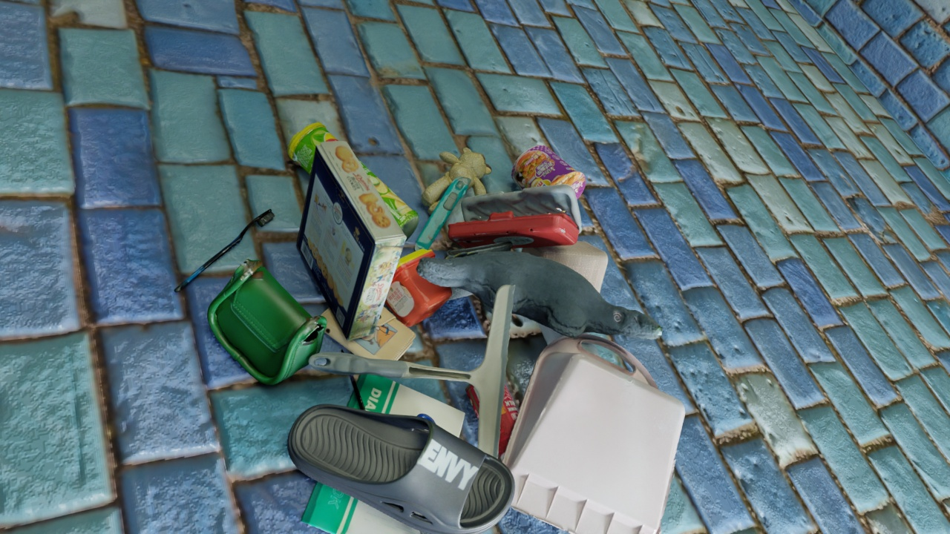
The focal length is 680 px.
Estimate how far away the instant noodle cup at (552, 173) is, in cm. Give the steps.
Edge pixels: (513, 166), (586, 179)
Actual span across the view ≈ 13.2 cm
Span in pixels = √((586 − 513)² + (179 − 166)²) = 74 px
Depth = focal length × actual span / span in pixels = 680 × 13.2 / 74 = 121.3 cm
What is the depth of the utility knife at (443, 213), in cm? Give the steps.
Edge pixels: (465, 177), (417, 250)
Actual span across the view ≈ 13.8 cm
Span in pixels = √((465 − 417)² + (250 − 177)²) = 87 px
Depth = focal length × actual span / span in pixels = 680 × 13.8 / 87 = 107.9 cm
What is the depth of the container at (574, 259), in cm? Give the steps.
Edge pixels: (523, 249), (600, 291)
Actual span across the view ≈ 13.8 cm
Span in pixels = √((600 − 523)² + (291 − 249)²) = 88 px
Depth = focal length × actual span / span in pixels = 680 × 13.8 / 88 = 106.6 cm
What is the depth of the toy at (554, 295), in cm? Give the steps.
Edge pixels: (420, 261), (661, 336)
Actual span across the view ≈ 35.5 cm
Span in pixels = √((661 − 420)² + (336 − 261)²) = 252 px
Depth = focal length × actual span / span in pixels = 680 × 35.5 / 252 = 95.8 cm
